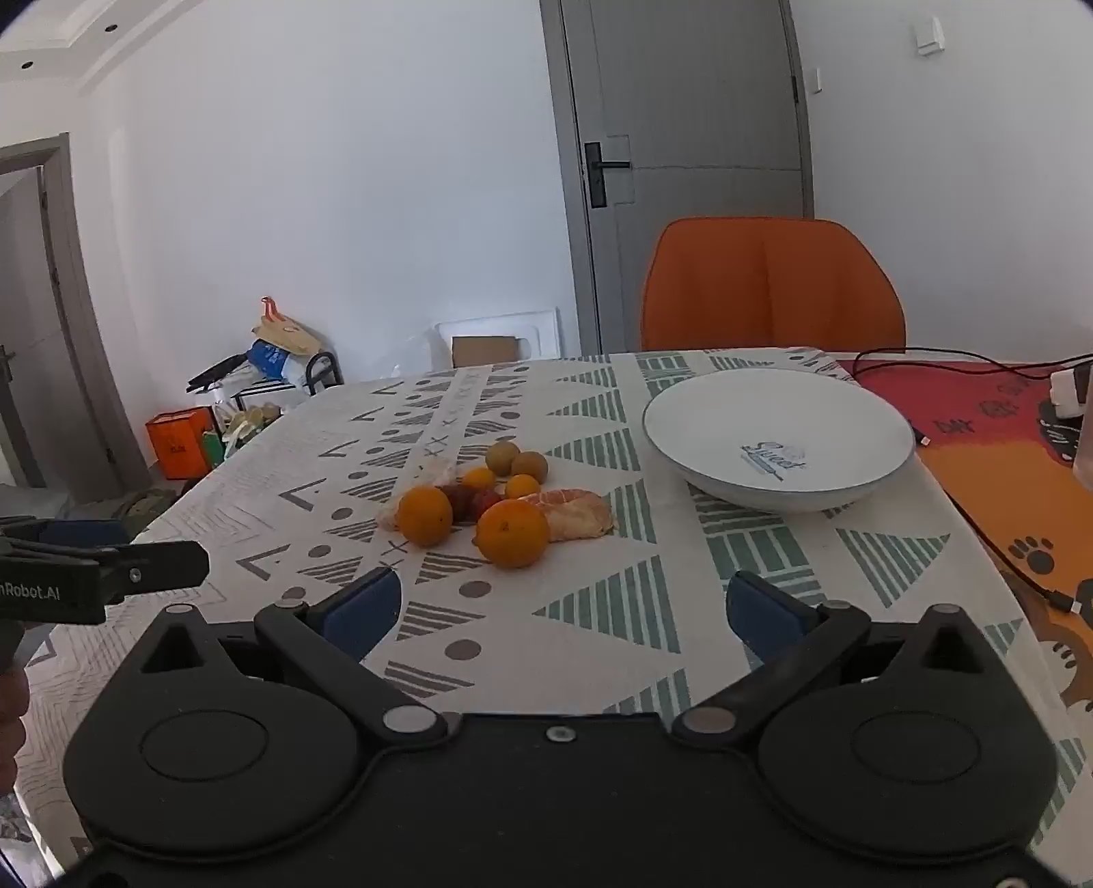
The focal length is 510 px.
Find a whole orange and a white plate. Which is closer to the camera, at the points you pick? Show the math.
Whole orange: pixel (514, 531), depth ~ 28.5 cm
White plate: pixel (764, 439), depth ~ 38.8 cm
Comparison: 28.5 < 38.8
Closer to the camera: whole orange
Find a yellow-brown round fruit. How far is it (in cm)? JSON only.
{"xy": [529, 464], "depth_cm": 37.6}
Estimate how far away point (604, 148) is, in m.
1.499
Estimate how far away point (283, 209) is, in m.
1.644
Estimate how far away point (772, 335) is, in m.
0.825
